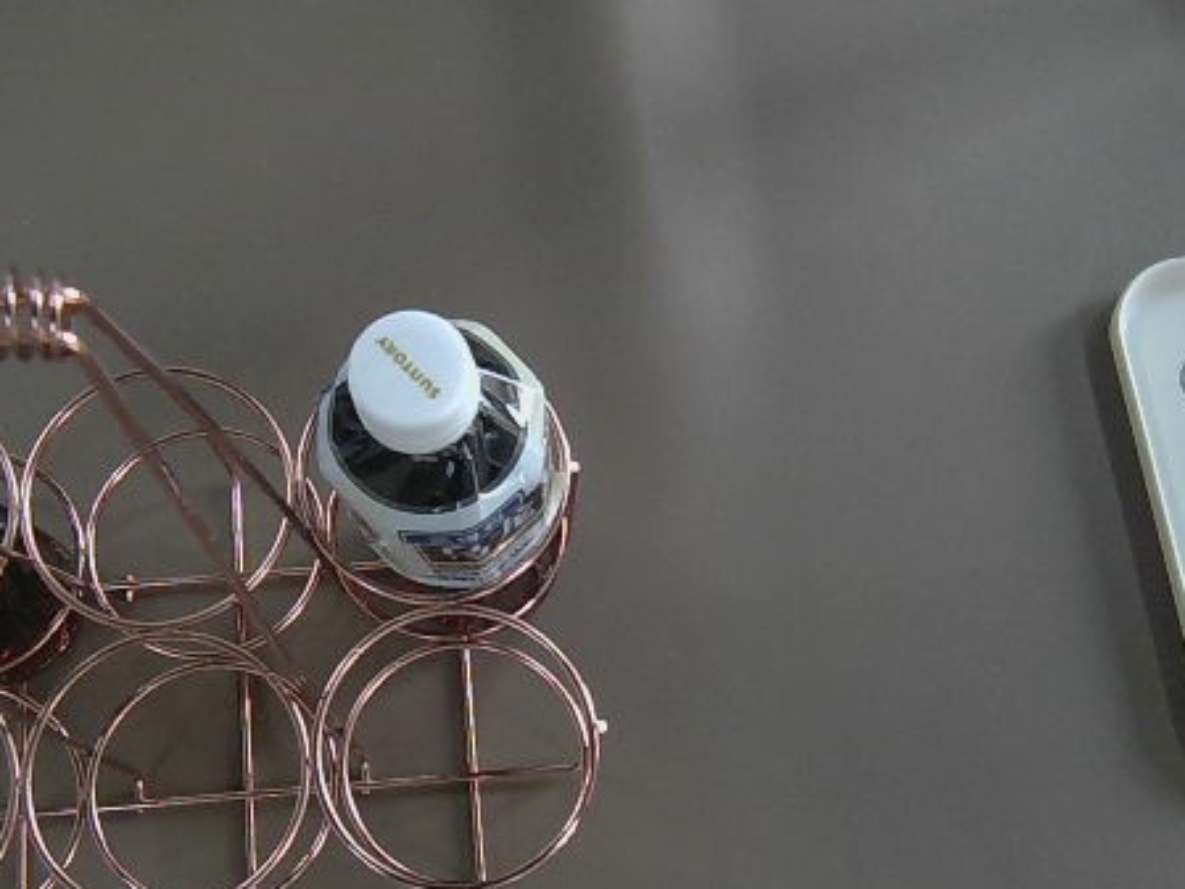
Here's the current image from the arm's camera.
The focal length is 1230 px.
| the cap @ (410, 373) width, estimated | 3.0 cm |
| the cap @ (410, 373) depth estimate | 29.3 cm |
